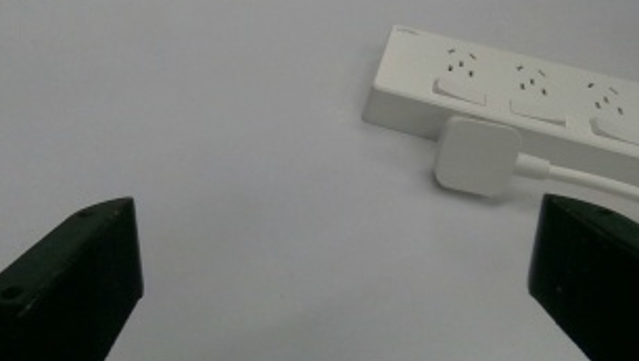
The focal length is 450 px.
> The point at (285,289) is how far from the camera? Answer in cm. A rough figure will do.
18 cm
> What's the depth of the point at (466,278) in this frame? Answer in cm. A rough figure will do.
20 cm
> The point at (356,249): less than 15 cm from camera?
no
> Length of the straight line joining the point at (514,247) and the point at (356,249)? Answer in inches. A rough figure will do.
3 in
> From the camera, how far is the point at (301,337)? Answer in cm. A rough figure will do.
17 cm
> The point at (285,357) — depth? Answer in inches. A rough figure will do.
6 in
